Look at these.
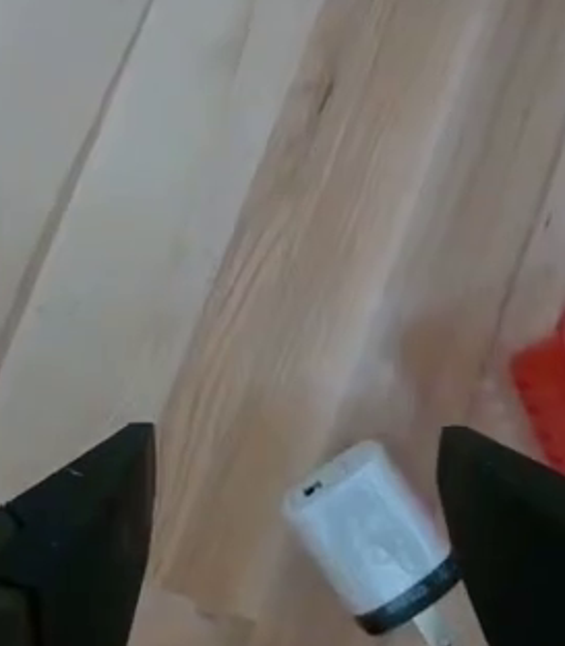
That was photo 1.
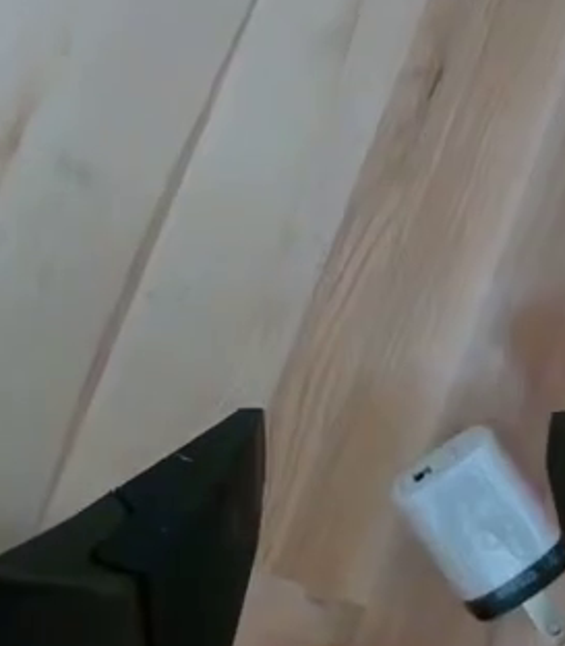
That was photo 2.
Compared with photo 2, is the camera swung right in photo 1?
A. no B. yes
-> B.
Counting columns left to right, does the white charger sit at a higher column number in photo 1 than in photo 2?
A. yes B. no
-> B.
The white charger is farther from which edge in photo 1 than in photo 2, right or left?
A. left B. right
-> B.
